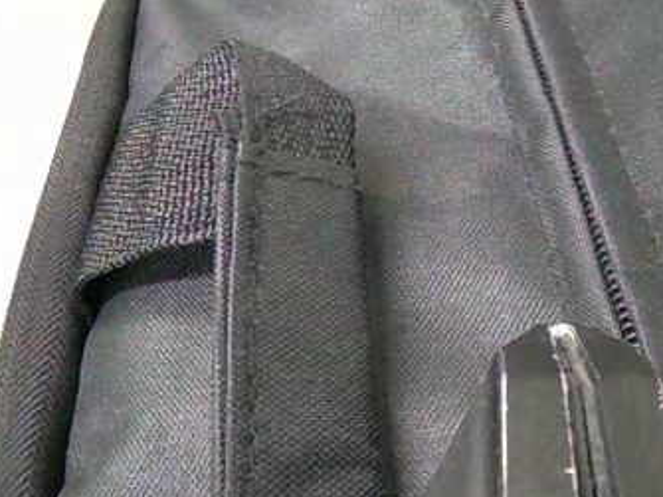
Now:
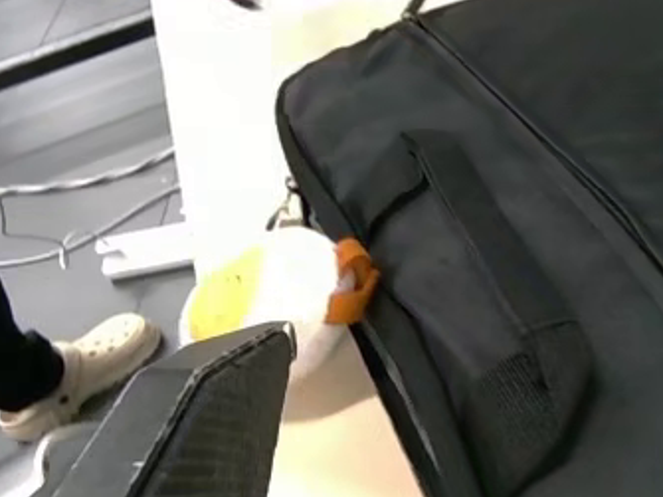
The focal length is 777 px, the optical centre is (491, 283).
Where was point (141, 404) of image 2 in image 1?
on the gripper
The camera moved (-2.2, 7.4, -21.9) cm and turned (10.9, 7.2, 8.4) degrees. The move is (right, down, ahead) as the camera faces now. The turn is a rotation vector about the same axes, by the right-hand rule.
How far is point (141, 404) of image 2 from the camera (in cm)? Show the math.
Match in image 1: it moves with the camera, so can't triangulate
Estimated depth ~ 7.3 cm
